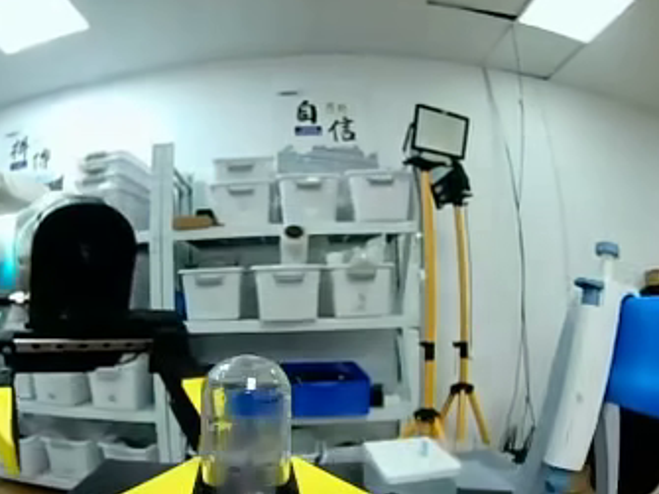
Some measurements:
* **the surface at (347, 30) to the surface at (528, 138) dist:** 1.39 m
* **depth reading for the surface at (512, 347):** 2.35 m
* **camera-to-surface at (91, 63) distance:** 2.22 m
* **distance camera to the surface at (528, 138):** 2.61 m
* **range to the surface at (321, 189):** 1.91 m
* **distance from camera to the surface at (32, 67):** 2.05 m
* **estimated depth of the surface at (475, 217):** 2.46 m
* **the surface at (347, 30) observed depth:** 2.31 m
